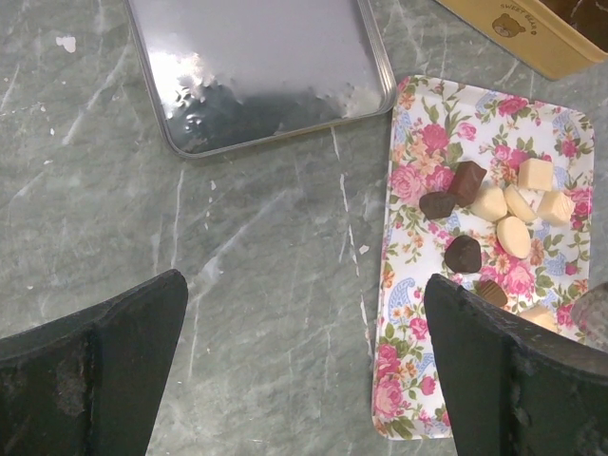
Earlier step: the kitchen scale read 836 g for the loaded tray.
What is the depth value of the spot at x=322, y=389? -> 12.7 inches
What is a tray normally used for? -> Holding or carrying items.
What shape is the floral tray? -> It is a rectangle with rounded corners.
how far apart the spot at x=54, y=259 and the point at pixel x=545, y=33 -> 16.6 inches
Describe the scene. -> A grey, marble-patterned surface holds a plain metallic grey tray and a floral tray with small dark brown and cream pieces on it. Part of a tan container with a bear face on it shows at the top right. Two dark gripper fingers reach in from the bottom corners.
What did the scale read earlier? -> The scale read 836 g.
